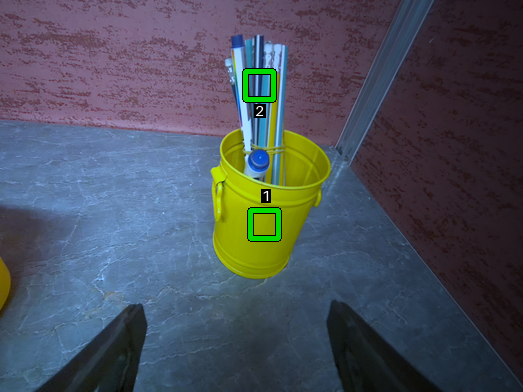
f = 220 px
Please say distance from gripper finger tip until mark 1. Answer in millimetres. 90 millimeters
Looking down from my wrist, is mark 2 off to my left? no
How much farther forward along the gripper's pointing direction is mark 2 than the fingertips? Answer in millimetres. 131 millimeters
